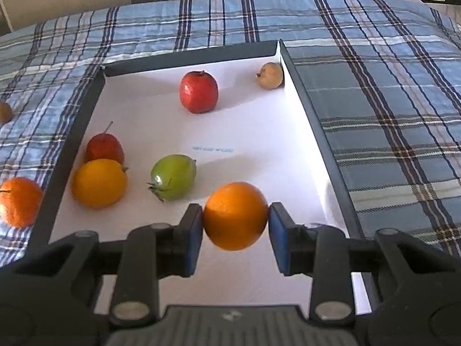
Which is closer: the small red fruit at (105, 147), the red apple at (199, 92)? Reply in plain English. It's the small red fruit.
Quick one: depth of the dark-walled box at (79, 139)? Reply in plain English. The dark-walled box at (79, 139) sits about 24.4 cm away.
Width of the red apple at (199, 92) please. Reply in plain English. It's about 3.3 cm across.
Need the farther of the yellow-orange fruit at (99, 183) and the brown fruit at (271, 75) from the camera. Reply in plain English. The farther one is the brown fruit.
Distance, the brown fruit at (271, 75) to the red apple at (199, 92)? Reply in plain English. It comes to 6.7 cm.
Depth reading at the green fruit at (173, 176)? Reply in plain English. 21.2 cm or so.
